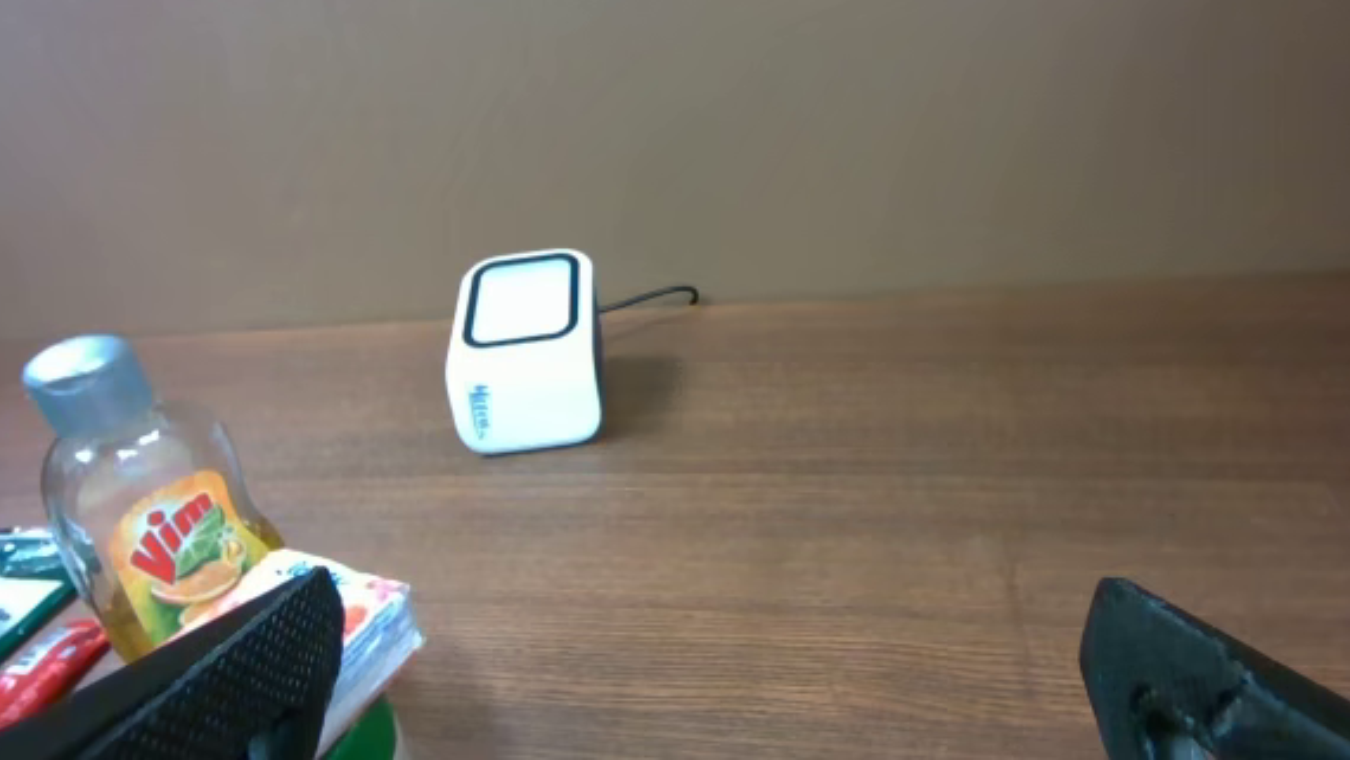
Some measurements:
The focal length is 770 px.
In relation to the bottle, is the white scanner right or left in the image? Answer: right
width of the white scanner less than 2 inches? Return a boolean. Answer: false
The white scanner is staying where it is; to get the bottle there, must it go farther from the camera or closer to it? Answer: farther
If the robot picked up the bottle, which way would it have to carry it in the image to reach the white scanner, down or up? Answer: up
